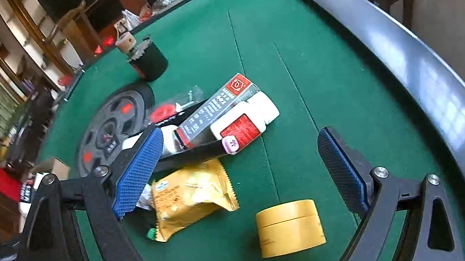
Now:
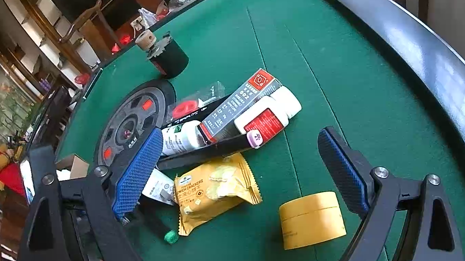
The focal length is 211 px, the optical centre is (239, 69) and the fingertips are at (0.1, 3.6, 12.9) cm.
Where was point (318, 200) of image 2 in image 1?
[296, 208]
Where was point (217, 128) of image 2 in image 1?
[193, 133]
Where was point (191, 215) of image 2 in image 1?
[168, 221]
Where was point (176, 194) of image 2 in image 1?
[153, 199]
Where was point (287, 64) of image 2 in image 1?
[266, 69]
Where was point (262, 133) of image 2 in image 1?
[238, 138]
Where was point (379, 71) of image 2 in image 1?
[360, 76]
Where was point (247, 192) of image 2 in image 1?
[224, 198]
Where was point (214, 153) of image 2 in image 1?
[191, 159]
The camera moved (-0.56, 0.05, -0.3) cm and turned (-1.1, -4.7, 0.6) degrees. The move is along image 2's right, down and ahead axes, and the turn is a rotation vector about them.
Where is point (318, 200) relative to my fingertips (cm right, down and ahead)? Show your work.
In image 1: (296, 208)
Lens distortion: too large to triangulate
Depth by eye ≈ 10.5 cm
Right of the camera ≈ 4.9 cm
Down from the camera ≈ 8.1 cm
From the fingertips = (right, down, depth) - fingertips = (4.9, 8.1, 10.5) - (0.1, 3.6, 12.9) = (4.8, 4.5, -2.4) cm
Is that point where the fingertips would close? no
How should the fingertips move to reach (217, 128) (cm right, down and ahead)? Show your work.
In image 1: (193, 133)
Lens distortion: small
Corrected for the turn = (193, 133) rotated by (1.1, 4.7, -0.6) degrees = (212, 128)
Parallax in x = 212 - 217 = -5 px, too small to triangulate
Depth by eye ≈ 19.3 cm
Right of the camera ≈ -2.1 cm
Down from the camera ≈ 5.6 cm
From the fingertips = (right, down, depth) - fingertips = (-2.1, 5.6, 19.3) - (0.1, 3.6, 12.9) = (-2.2, 2.0, 6.4) cm
Is that point where the fingertips would close? no
